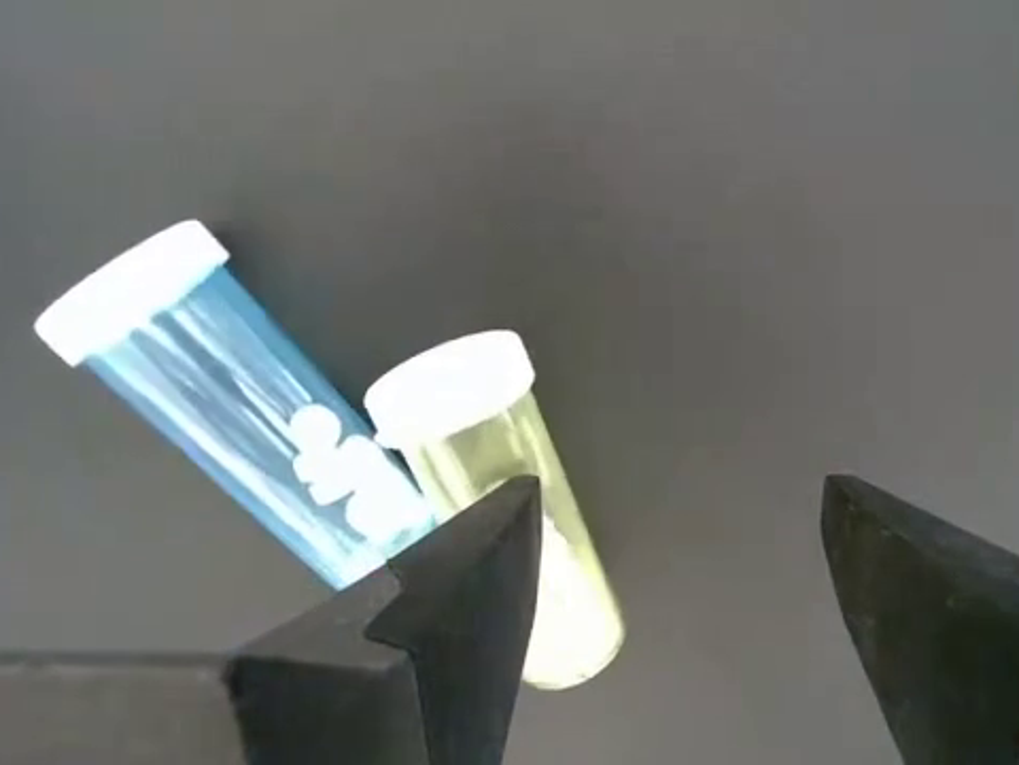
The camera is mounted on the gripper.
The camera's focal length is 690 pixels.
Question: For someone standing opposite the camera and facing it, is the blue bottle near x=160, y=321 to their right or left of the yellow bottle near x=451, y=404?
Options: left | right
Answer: right

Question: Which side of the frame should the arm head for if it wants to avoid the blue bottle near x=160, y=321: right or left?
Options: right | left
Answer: right

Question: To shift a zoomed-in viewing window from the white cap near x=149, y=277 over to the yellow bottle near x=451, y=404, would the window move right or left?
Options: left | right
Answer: right

